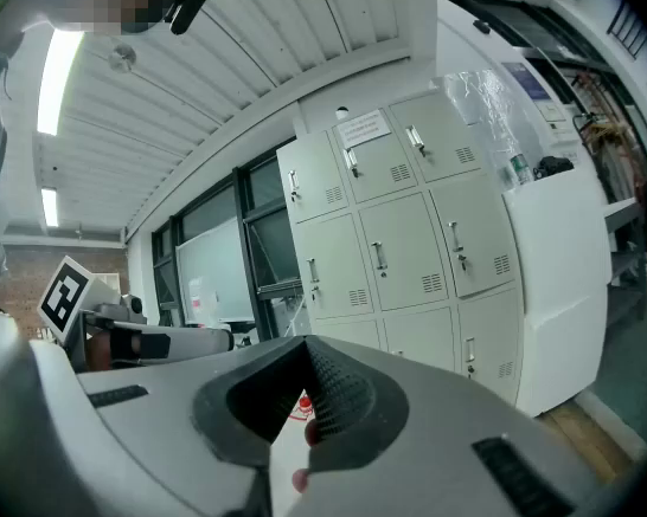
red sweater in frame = no
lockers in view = yes
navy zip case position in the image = not in view
